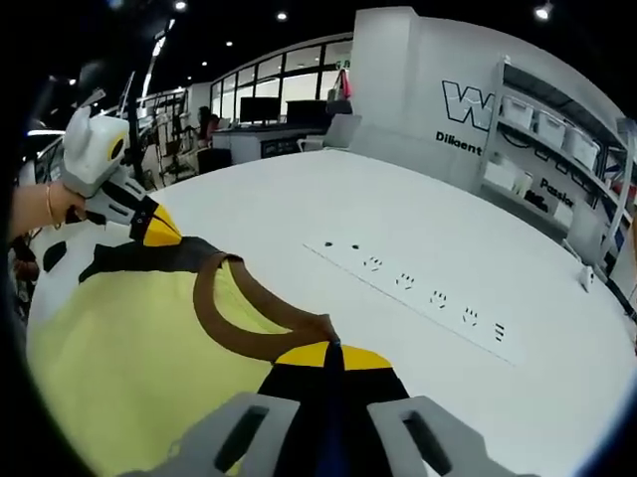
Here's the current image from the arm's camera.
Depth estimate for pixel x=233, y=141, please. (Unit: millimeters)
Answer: Approx. 1904 mm
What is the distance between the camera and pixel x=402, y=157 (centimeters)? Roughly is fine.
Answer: Approx. 80 cm
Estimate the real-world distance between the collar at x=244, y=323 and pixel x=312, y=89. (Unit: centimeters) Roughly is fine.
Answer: Approx. 386 cm
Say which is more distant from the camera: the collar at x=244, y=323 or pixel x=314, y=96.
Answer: Pixel x=314, y=96
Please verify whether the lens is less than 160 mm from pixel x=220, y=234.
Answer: Nope
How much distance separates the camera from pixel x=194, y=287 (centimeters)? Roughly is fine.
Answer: Approx. 17 cm
